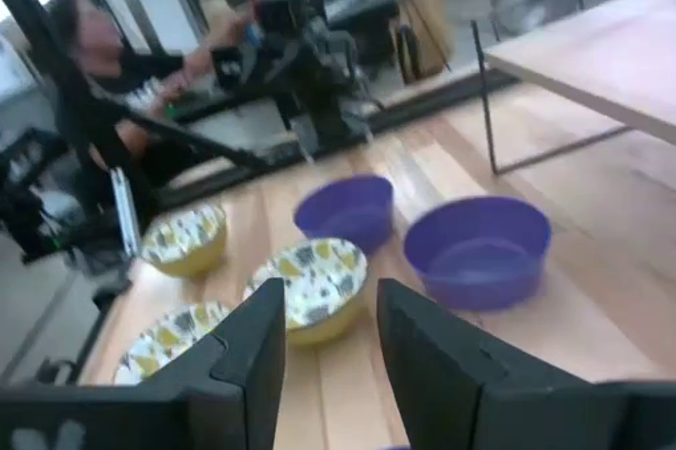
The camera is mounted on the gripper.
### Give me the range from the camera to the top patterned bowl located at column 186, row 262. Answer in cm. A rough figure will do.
about 53 cm

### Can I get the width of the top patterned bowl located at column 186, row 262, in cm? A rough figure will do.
about 12 cm

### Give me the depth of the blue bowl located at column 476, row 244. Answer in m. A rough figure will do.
about 0.42 m

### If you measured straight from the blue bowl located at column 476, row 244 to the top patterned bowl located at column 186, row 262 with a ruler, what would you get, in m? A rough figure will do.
about 0.33 m

